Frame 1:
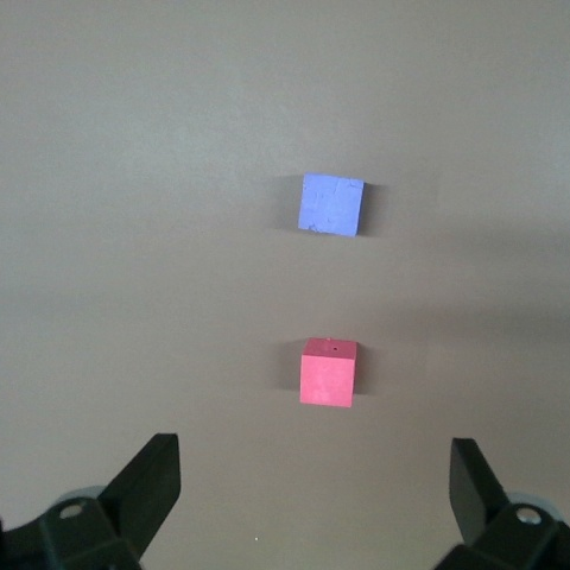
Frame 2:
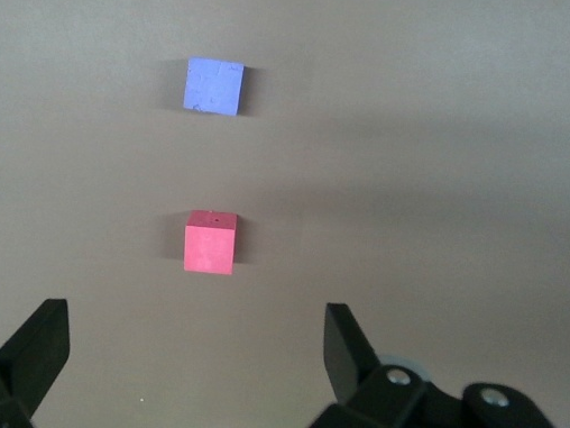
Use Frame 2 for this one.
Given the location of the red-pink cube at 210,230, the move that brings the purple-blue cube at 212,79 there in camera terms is 0.4cm left, 17.5cm down and 3.7cm forward.
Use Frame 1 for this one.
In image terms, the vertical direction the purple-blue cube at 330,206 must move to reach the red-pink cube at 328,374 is down.
